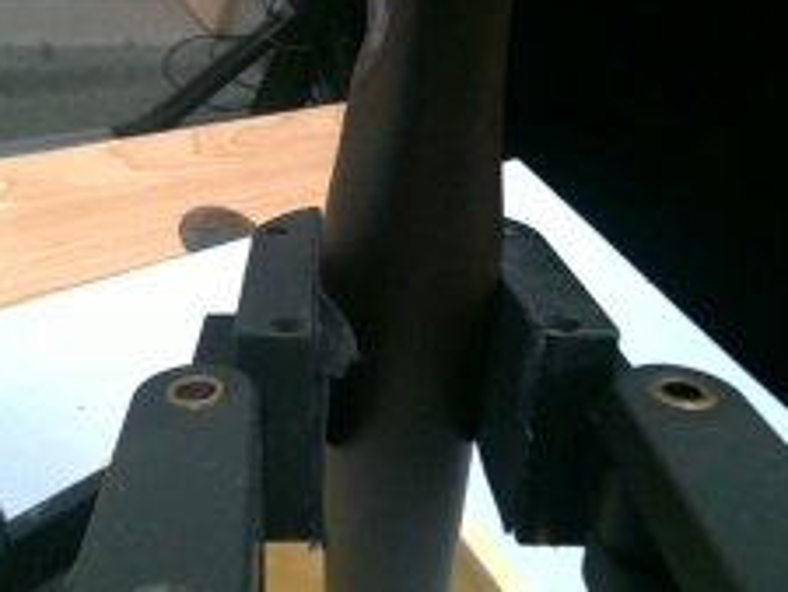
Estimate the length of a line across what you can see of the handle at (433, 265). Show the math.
Real span ≈ 2.0 cm
Edge pixels: (323, 256), (494, 271)
Apparent span = sqrt((494 - 323)^2 + (271 - 256)^2) = 172 px
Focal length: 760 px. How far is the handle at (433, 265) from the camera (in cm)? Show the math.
Depth = focal length * real span / apparent span = 760 * 2.0 / 172 = 8.8 cm
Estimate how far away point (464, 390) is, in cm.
9.2
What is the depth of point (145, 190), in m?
0.410
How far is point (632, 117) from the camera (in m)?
1.114
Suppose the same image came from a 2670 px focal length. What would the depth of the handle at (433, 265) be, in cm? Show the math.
Depth = focal length * real span / apparent span = 2670 * 2.0 / 172 = 31.0 cm
